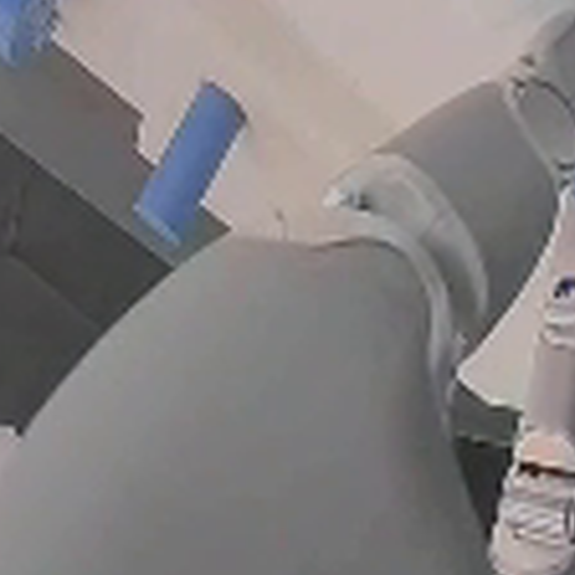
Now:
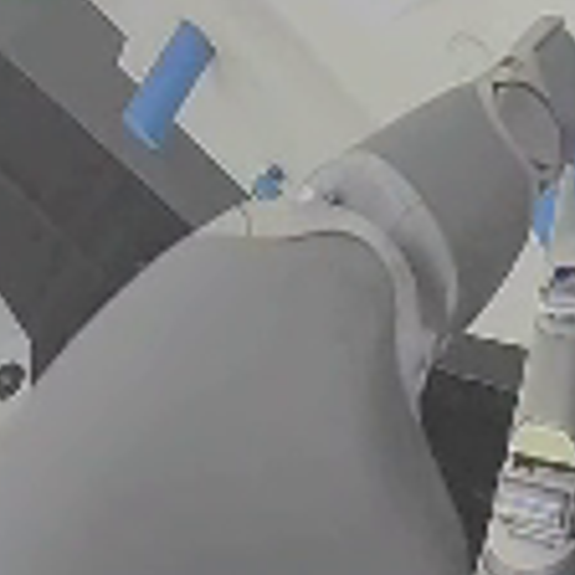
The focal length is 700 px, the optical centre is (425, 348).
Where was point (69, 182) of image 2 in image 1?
[106, 280]
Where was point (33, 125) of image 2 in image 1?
[67, 226]
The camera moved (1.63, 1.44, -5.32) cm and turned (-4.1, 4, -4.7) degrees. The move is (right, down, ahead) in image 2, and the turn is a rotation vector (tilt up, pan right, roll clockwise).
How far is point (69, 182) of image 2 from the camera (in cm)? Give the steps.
Same point in image 1: (106, 280)
Lens distortion: too large to triangulate
Depth: about 122.8 cm
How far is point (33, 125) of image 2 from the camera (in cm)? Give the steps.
Same point in image 1: (67, 226)
Lens distortion: too large to triangulate
Depth: about 125.1 cm
